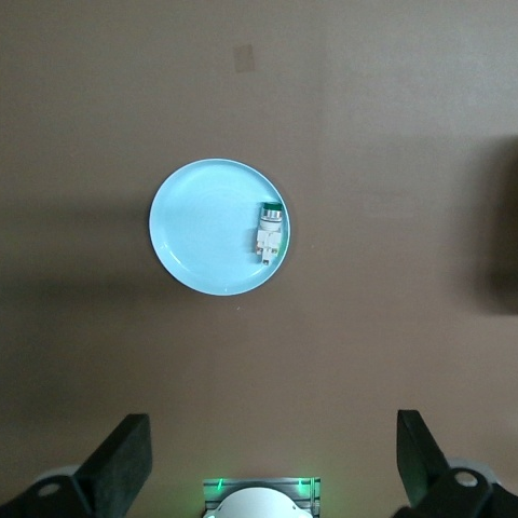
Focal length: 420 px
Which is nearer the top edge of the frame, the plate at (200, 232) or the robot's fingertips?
The plate at (200, 232)
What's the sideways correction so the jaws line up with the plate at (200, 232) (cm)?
Left 12.9 centimeters
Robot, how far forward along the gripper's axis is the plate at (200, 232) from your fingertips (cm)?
About 41.0 centimeters
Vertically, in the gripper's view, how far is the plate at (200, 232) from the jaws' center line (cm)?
Up 6.8 centimeters
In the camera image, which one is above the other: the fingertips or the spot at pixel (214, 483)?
The fingertips
